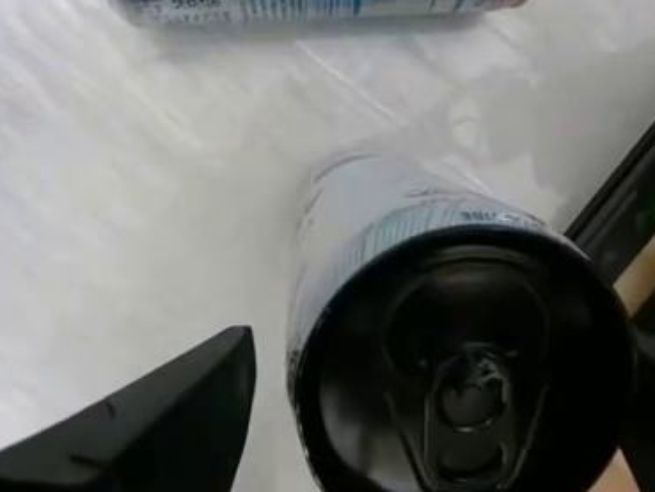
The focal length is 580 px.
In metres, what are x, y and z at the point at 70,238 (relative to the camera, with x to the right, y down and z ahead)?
(-0.102, -0.003, 0.239)

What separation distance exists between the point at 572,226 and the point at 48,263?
0.220 m

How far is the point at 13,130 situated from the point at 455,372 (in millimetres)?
204

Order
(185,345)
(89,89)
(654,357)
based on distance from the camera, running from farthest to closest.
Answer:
(185,345) > (89,89) > (654,357)

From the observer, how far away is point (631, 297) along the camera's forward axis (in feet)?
0.819

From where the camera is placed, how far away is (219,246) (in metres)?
0.242

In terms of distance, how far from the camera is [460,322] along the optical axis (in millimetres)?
98

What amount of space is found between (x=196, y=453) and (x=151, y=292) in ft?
0.586

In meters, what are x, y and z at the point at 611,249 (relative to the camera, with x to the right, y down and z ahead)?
(0.119, 0.001, 0.230)

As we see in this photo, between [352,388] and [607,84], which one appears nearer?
[352,388]

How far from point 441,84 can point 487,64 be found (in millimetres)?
21

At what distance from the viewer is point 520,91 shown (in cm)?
23.3

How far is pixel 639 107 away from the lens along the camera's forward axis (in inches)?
9.30

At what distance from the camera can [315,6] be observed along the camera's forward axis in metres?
0.190

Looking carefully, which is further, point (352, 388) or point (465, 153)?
point (465, 153)

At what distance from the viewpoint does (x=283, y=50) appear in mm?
227

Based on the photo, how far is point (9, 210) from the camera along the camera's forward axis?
23.6 centimetres

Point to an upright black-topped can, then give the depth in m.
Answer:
[453, 384], 0.096 m
